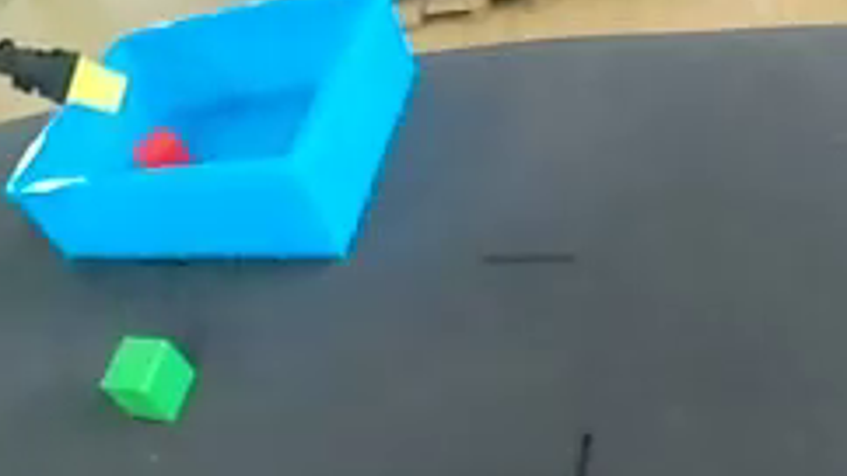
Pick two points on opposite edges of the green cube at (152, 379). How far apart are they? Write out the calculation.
Physical size ≈ 4.6 cm
Edge pixels: (110, 358), (191, 398)
Apparent size = √((191 - 110)² + (398 - 358)²) = 90 px
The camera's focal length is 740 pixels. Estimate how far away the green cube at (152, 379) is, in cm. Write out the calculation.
Depth = focal length · physical size / apparent size = 740 · 4.6 / 90 = 37.8 cm
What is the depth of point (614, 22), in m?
1.61
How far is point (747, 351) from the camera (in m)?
0.27
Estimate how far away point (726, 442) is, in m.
0.25
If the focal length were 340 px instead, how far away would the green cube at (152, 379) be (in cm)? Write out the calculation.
Depth = focal length · physical size / apparent size = 340 · 4.6 / 90 = 17.4 cm
